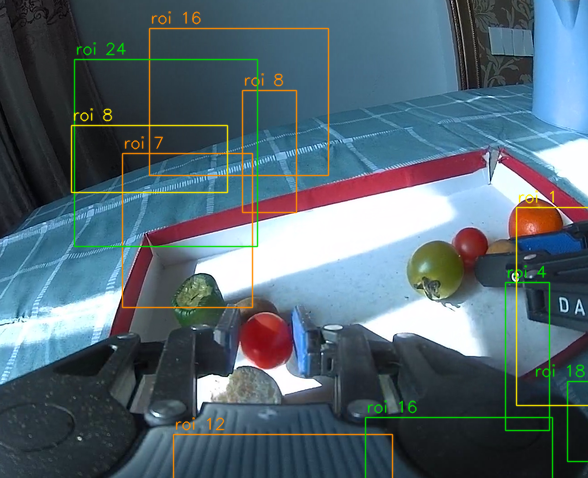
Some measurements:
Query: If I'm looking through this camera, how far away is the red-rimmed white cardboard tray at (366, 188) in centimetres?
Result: about 26.1 cm
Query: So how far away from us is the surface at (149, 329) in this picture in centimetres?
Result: about 20.4 cm
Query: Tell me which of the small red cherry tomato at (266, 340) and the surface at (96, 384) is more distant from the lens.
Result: the small red cherry tomato at (266, 340)
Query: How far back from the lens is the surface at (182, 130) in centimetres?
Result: about 109.4 cm
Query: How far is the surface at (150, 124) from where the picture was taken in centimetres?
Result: about 107.8 cm
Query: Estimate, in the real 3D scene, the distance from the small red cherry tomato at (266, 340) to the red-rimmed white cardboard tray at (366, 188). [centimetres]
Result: about 16.0 cm
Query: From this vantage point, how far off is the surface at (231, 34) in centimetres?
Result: about 90.5 cm
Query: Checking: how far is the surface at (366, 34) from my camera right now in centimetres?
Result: about 88.4 cm
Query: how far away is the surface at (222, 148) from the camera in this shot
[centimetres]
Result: about 51.5 cm
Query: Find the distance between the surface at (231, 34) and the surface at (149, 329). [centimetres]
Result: about 99.8 cm
